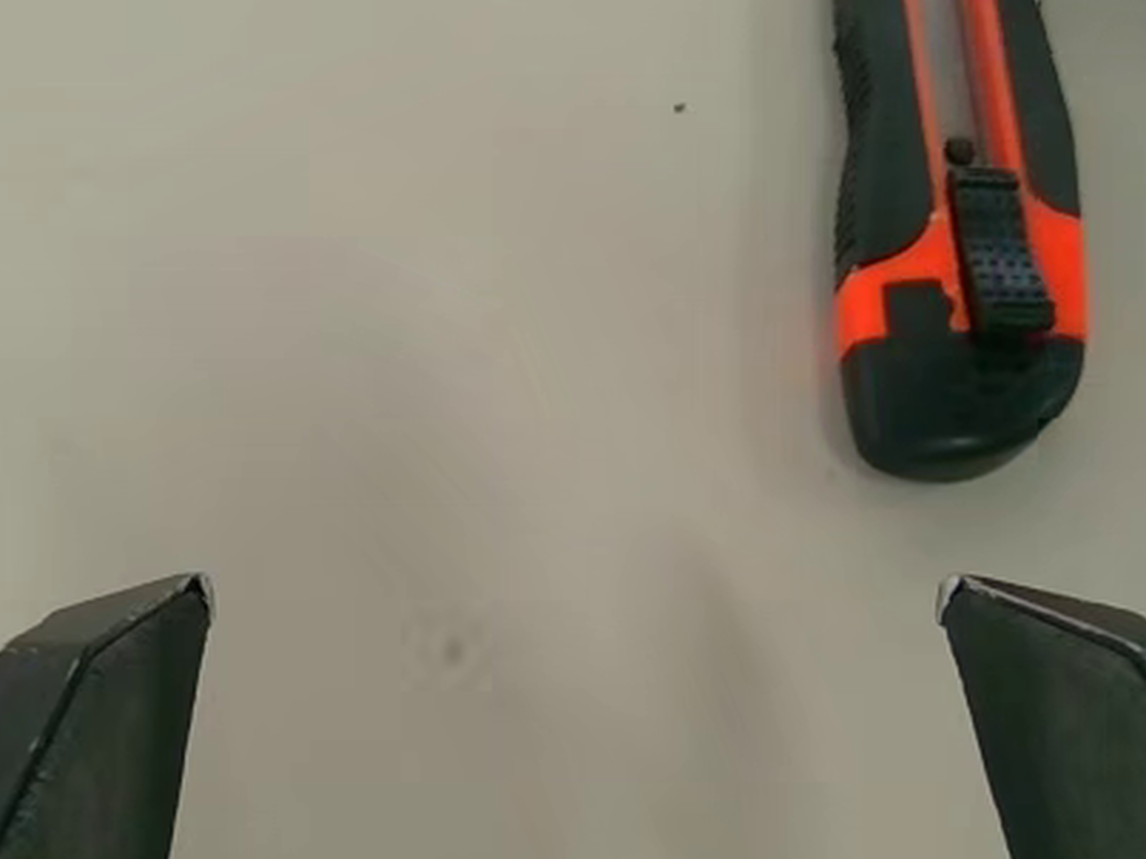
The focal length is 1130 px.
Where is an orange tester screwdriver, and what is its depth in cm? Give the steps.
Location: (956, 228)
Edge pixels: (842, 177), (1076, 172)
Size in the image = sqrt((1076 - 842)^2 + (177 - 172)^2) = 234 px
Real size ≈ 3.7 cm
Distance = focal length * real size / size in the image = 1130 * 3.7 / 234 = 17.9 cm
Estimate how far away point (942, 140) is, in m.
0.178
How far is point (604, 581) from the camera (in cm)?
16.8
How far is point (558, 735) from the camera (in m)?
0.161
